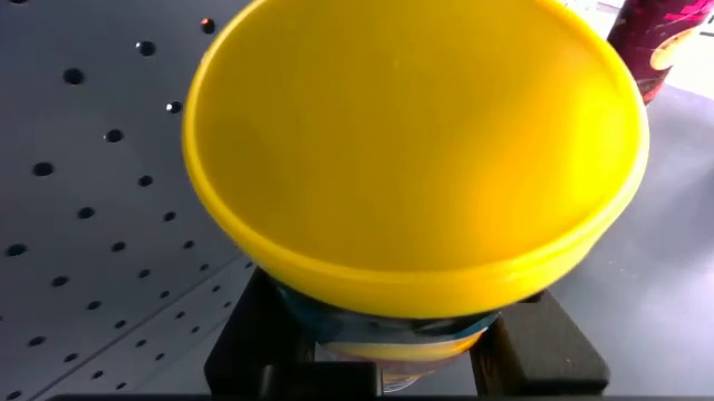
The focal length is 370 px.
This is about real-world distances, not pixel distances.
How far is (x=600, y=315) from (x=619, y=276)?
4.0 centimetres

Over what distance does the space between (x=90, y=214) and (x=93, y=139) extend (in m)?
0.04

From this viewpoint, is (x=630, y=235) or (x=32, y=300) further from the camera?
(x=630, y=235)

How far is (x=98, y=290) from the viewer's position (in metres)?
0.19

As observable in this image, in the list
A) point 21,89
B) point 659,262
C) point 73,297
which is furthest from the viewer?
point 659,262

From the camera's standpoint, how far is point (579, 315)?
0.25 meters

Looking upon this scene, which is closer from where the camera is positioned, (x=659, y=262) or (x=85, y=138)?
(x=85, y=138)

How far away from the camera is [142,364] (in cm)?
23.1

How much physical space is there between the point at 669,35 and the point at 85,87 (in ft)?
1.33

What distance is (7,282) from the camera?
16.1 centimetres

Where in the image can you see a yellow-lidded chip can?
(413,145)

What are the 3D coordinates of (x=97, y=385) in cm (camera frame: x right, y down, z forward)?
(-15.9, 10.9, 22.0)

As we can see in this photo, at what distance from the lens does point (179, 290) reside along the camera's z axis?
0.748ft

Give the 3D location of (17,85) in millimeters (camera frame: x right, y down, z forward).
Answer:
(-127, -46, 135)

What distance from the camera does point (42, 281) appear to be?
0.558 ft

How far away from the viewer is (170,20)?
0.16 m

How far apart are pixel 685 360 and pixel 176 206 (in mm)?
318

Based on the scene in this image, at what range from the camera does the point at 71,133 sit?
0.15 metres
